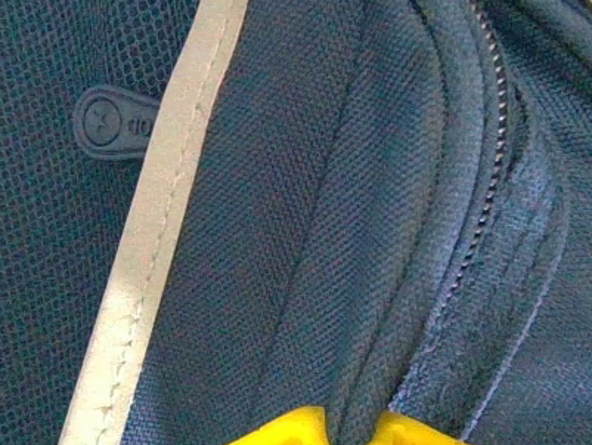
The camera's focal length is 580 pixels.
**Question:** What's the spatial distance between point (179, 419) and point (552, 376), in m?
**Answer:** 0.078 m

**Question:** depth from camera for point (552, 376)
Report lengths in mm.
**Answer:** 122 mm

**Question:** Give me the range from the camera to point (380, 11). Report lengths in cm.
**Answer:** 10.1 cm

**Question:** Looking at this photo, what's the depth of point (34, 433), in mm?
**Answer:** 114 mm

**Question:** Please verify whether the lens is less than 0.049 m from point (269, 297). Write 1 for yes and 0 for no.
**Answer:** 0

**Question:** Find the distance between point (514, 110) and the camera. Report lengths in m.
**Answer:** 0.098 m

